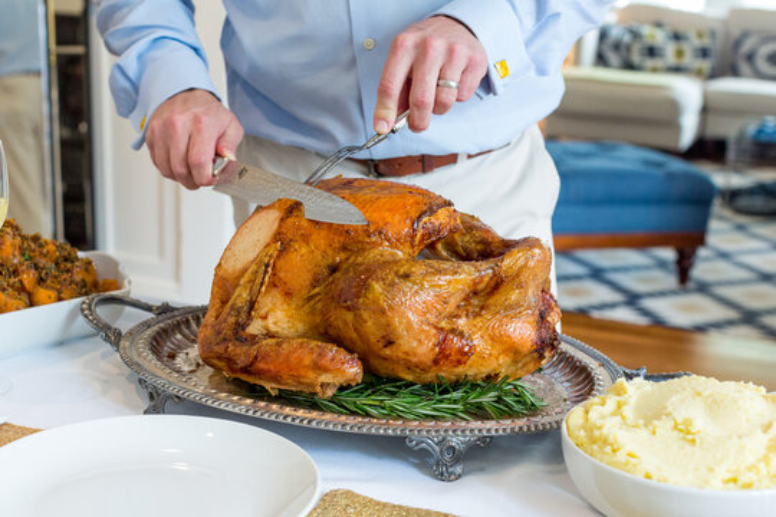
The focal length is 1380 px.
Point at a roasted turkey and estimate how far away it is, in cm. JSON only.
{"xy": [377, 296], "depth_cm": 123.9}
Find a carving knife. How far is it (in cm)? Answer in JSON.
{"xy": [279, 190], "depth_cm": 133.3}
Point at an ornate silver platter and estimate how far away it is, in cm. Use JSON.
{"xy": [214, 389], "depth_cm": 125.0}
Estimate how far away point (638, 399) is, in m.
1.16
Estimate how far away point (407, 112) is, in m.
1.37
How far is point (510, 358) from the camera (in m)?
1.27
